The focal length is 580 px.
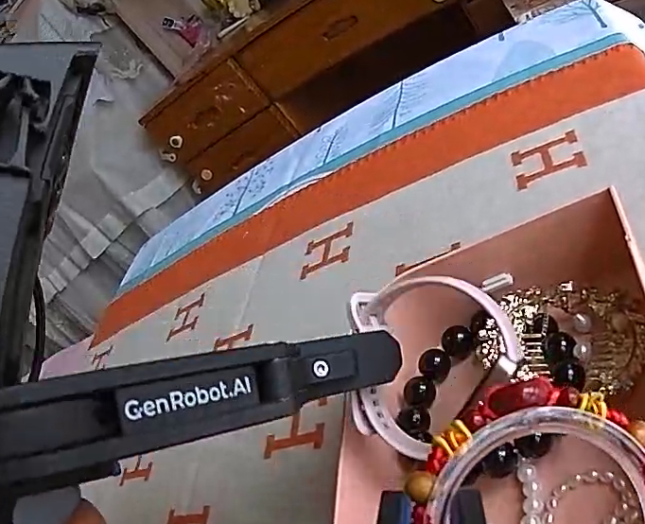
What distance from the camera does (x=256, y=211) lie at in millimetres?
597

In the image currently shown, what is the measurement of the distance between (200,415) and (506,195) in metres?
0.268

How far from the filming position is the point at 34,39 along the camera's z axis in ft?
4.845

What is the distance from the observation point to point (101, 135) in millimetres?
1513

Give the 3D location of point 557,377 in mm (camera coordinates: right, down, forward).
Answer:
(92, 45, 211)

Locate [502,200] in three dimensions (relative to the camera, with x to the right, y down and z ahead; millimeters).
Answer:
(107, -39, 338)

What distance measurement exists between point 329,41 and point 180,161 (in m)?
0.538

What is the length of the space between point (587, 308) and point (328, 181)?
1.068ft

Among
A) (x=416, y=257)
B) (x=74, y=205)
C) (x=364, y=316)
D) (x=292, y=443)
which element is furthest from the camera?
(x=74, y=205)

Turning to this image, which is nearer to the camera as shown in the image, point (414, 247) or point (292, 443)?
point (292, 443)

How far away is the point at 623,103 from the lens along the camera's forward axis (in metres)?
0.327

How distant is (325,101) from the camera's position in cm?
144.6

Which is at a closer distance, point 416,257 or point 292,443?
point 292,443

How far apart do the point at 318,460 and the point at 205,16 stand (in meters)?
1.680

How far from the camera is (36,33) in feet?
4.797

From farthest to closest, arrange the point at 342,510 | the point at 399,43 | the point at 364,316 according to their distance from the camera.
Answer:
the point at 399,43
the point at 364,316
the point at 342,510

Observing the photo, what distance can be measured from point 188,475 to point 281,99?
1.129 metres

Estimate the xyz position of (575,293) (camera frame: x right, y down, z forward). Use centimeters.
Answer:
(10.7, 1.2, 22.9)

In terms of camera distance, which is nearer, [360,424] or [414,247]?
[360,424]

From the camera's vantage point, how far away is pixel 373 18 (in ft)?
3.793

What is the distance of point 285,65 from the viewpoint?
1.282 m

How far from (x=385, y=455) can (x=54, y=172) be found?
0.170 metres

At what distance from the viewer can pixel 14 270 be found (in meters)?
0.120
